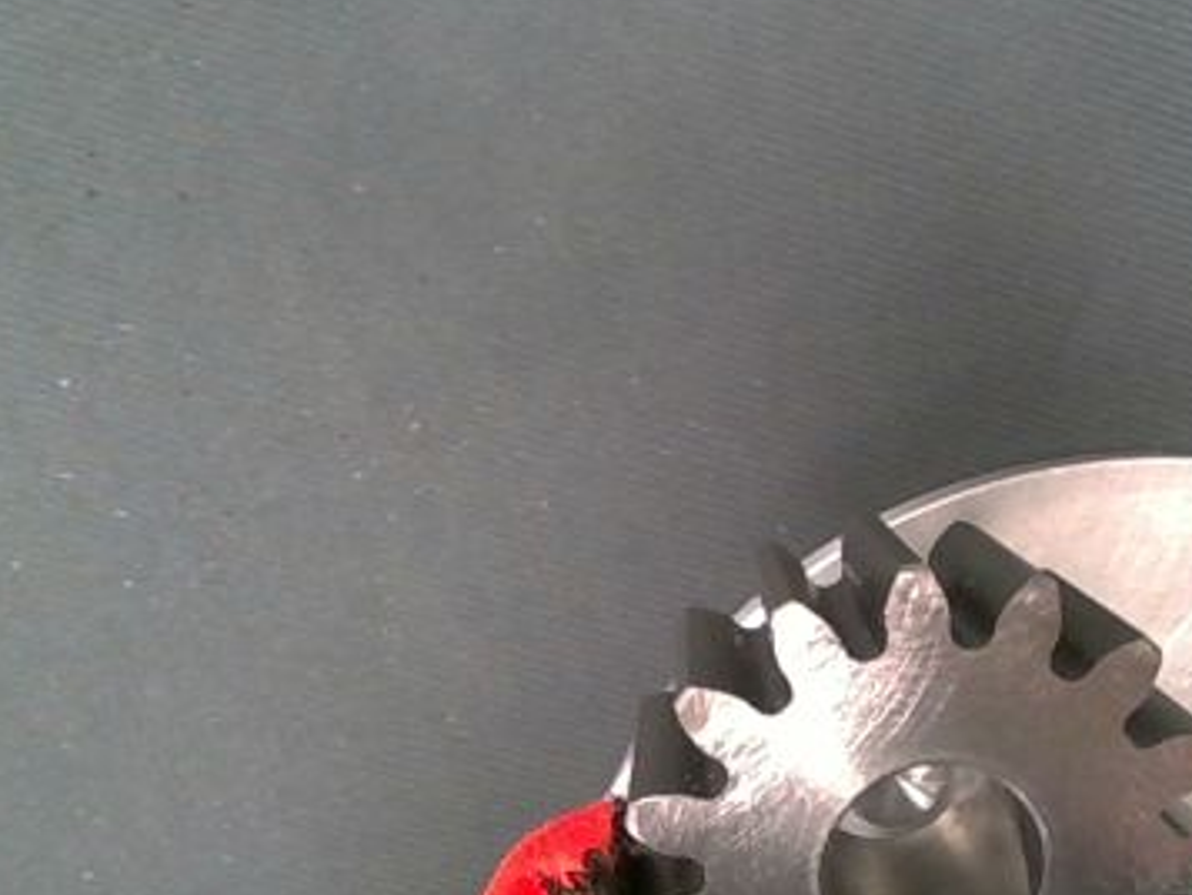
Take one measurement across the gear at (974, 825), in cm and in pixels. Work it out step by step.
Physical size ≈ 3.6 cm
Edge pixels: (645, 854), (1180, 807)
Size in the image = sqrt((1180 - 645)^2 + (854 - 807)^2) = 537 px
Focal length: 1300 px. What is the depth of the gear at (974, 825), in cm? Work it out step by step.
Distance = focal length * physical size / size in the image = 1300 * 3.6 / 537 = 8.7 cm
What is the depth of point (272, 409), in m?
0.140
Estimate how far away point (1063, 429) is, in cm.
14.5
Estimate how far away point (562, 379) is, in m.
0.141
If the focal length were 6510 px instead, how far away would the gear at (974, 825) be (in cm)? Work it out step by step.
Distance = focal length * physical size / size in the image = 6510 * 3.6 / 537 = 43.6 cm
